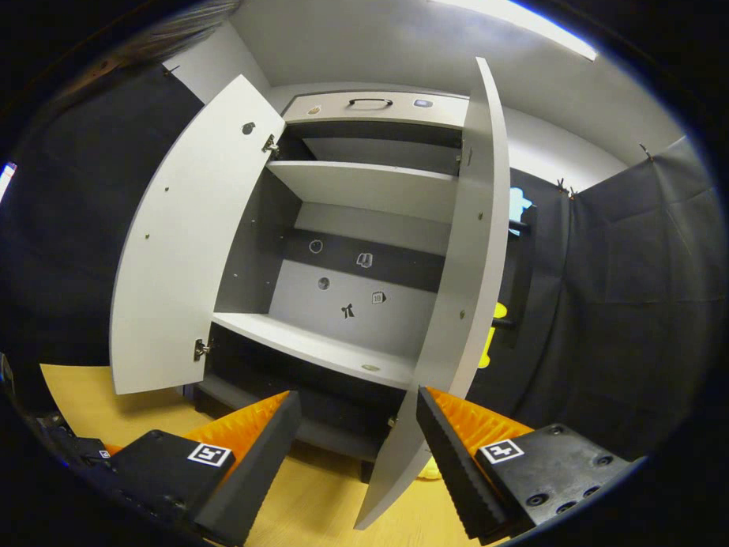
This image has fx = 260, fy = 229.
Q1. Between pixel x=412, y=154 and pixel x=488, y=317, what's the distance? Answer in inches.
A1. My estimate is 25.3 in.

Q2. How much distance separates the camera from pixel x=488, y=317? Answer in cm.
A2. Pixel x=488, y=317 sits about 16.0 cm away.

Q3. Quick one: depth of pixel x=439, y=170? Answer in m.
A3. Close to 0.693 m.

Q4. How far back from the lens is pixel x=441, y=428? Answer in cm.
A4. The depth is 9.3 cm.

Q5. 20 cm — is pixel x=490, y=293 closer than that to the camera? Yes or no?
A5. yes

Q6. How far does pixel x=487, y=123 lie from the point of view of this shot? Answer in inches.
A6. Looks like 7.9 in.

